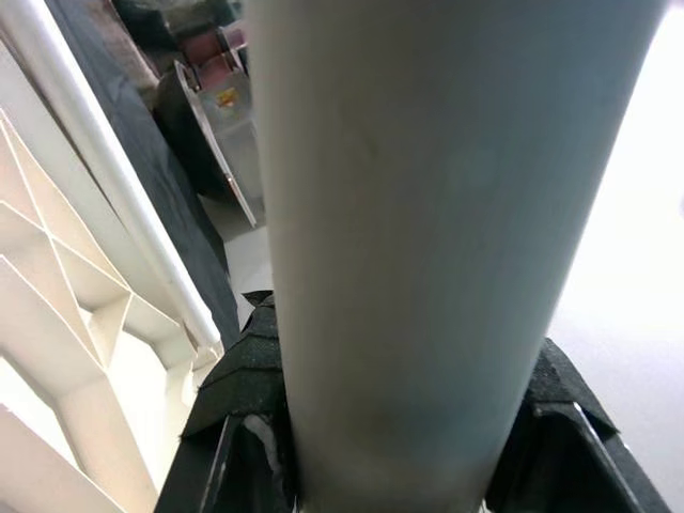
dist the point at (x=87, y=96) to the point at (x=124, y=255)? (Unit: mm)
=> roughly 133 millimeters
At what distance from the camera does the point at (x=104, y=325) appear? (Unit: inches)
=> I'd estimate 12.5 inches.
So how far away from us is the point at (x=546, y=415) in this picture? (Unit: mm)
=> Roughly 59 millimeters from the viewpoint.
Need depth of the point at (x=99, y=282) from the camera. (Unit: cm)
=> The depth is 31.9 centimeters.
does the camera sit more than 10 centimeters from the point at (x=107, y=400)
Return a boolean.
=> true
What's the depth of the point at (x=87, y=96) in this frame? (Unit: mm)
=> Roughly 332 millimeters.
